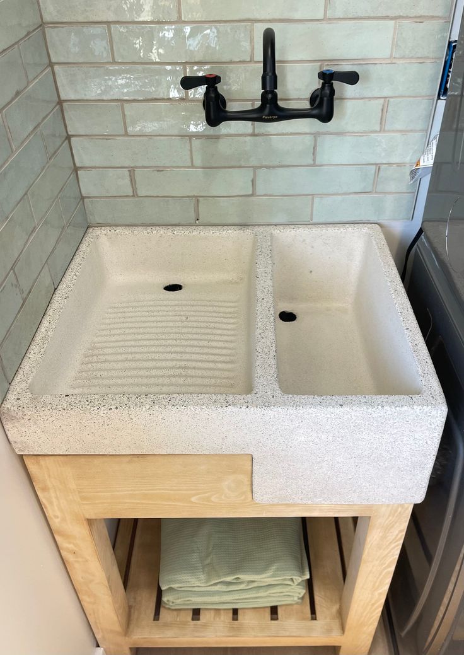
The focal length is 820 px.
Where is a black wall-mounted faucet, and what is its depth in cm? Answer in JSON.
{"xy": [269, 93], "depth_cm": 149.2}
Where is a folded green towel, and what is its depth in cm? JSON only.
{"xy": [232, 562], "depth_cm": 175.4}
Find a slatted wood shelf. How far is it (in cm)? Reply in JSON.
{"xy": [231, 621], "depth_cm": 172.6}
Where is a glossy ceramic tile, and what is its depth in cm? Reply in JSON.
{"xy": [182, 43], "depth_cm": 152.4}
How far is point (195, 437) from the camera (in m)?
1.350
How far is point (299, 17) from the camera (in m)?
1.503
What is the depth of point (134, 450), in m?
1.367
